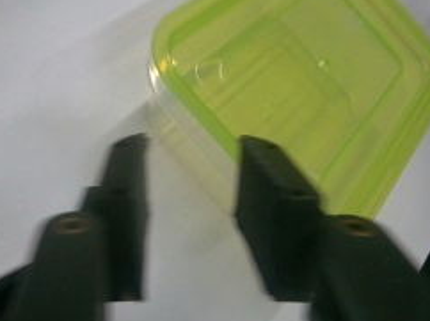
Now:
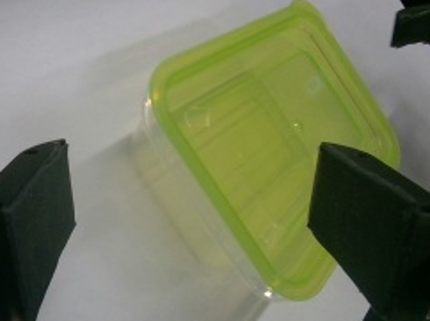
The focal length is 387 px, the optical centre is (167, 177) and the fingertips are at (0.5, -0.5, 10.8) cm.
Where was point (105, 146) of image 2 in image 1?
[124, 117]
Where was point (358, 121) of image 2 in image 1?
[396, 48]
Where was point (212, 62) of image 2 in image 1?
[219, 11]
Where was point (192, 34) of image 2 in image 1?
out of view
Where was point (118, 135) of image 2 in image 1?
[135, 104]
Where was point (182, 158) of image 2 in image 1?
[199, 122]
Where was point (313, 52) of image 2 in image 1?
out of view
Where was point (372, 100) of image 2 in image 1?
[411, 21]
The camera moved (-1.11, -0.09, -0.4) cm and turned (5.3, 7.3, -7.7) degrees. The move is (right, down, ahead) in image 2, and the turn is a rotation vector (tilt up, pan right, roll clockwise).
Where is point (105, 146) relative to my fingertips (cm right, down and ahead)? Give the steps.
In image 1: (124, 117)
Lens distortion: small
With the camera's turn undone = (124, 117) rotated by (-5.3, -7.3, 7.7) degrees = (80, 144)
Parallax in x = 80 − 105 = -25 px
Pixels from centre = 80 − 167 = -87 px
Depth = (focal length × move right − pixels from centre × move ahead) / parallax = (387 × (-1.11) − (-87) × (-0.4)) / (-25) = (-429.57 − 34.8) / (-25) = -464.37 / (-25) = 18.6 cm
Right of the camera = (x − centre x) × depth / focal length = (105 − 167) × 18.6 / 387 = -3.0 cm
Down from the camera = (y − centre y) × depth / focal length = (146 − 177) × 18.6 / 387 = -1.5 cm
Offset = (right, down, depth) − fingertips = (-3.0, -1.5, 18.6) − (0.5, -0.5, 10.8) = (-3.5, -1.0, 7.8) cm
Between the fingers? no
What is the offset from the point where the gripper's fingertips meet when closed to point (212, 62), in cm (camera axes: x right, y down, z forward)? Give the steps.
In image 1: (219, 11)
Lens distortion: small
With the camera's turn undone = (219, 11) rotated by (-5.3, -7.3, 7.7) degrees = (187, 58)
Parallax in x = 187 − 212 = -25 px
Pixels from centre = 187 − 167 = 20 px
Depth = (focal length × move right − pixels from centre × move ahead) / parallax = (387 × (-1.11) − 20 × (-0.4)) / (-25) = (-429.57 − (-8)) / (-25) = -421.57 / (-25) = 16.9 cm
Right of the camera = (x − centre x) × depth / focal length = (212 − 167) × 16.9 / 387 = 2.0 cm
Down from the camera = (y − centre y) × depth / focal length = (62 − 177) × 16.9 / 387 = -5.0 cm
Offset = (right, down, depth) − fingertips = (2.0, -5.0, 16.9) − (0.5, -0.5, 10.8) = (1.5, -4.5, 6.1) cm
Between the fingers? no
